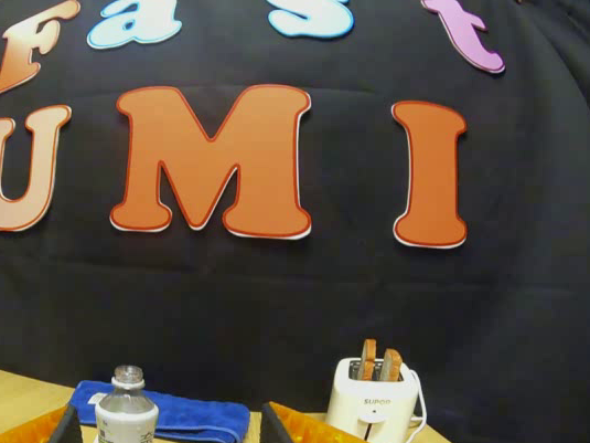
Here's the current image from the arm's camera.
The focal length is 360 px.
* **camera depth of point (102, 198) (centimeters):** 59.7
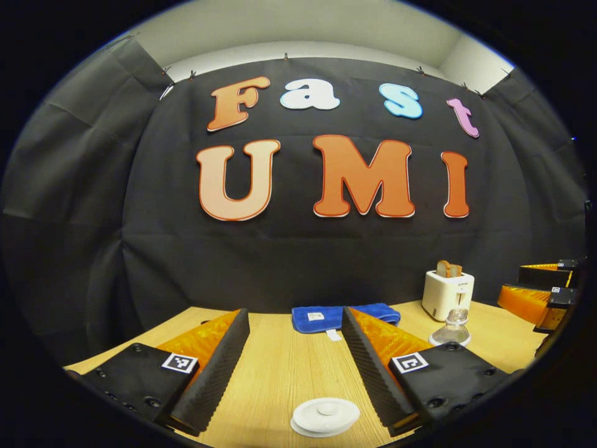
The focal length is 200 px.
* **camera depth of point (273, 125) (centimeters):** 64.0
